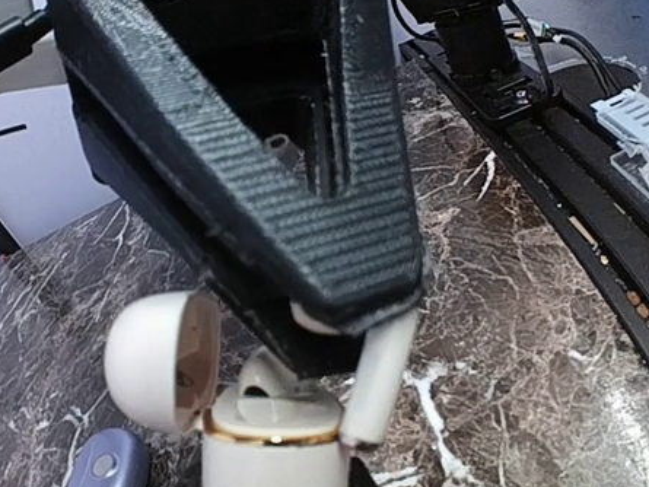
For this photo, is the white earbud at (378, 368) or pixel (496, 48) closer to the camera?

The white earbud at (378, 368)

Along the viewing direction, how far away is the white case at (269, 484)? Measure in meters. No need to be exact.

0.06 metres

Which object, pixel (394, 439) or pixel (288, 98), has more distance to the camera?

Pixel (394, 439)

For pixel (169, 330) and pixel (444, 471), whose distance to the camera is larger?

Pixel (444, 471)

